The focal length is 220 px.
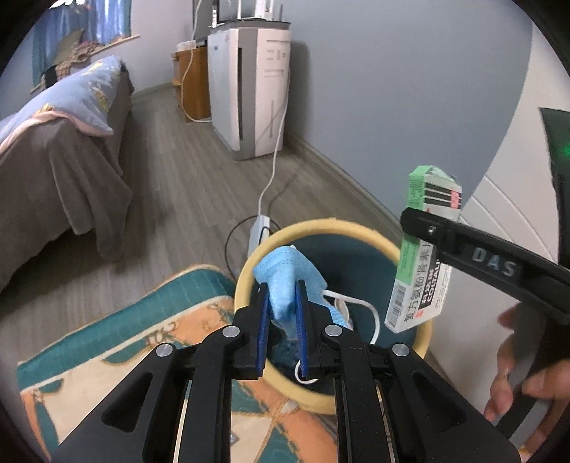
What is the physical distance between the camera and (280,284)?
0.347 ft

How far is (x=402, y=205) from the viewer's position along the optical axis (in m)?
0.585

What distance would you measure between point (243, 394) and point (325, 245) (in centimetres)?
24.0

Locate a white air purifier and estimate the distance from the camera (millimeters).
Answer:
(249, 89), 665 millimeters

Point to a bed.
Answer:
[60, 142]

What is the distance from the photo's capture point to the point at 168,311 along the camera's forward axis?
0.778 feet

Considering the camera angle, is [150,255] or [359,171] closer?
[150,255]

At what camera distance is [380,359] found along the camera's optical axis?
62 millimetres

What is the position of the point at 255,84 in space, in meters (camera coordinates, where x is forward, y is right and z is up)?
(0.661, -0.111, 0.552)

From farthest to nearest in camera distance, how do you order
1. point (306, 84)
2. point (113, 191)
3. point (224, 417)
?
point (306, 84) > point (113, 191) > point (224, 417)

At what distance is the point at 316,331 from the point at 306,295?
2.2cm

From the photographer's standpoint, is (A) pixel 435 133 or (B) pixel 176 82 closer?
(A) pixel 435 133

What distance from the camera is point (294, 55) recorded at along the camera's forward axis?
67.3 cm

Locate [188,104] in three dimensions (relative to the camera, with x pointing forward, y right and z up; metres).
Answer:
(1.111, -0.613, 0.830)

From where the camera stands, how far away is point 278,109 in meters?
0.792

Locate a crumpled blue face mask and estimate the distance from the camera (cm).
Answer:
[281, 267], 11.8 cm

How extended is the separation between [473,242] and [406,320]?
0.103 m

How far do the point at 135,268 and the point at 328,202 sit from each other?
66.2 centimetres

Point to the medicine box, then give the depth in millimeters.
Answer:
(416, 289), 143 millimeters

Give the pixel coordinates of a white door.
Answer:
[499, 213]

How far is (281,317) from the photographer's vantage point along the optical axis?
0.319ft

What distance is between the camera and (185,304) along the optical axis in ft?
0.813
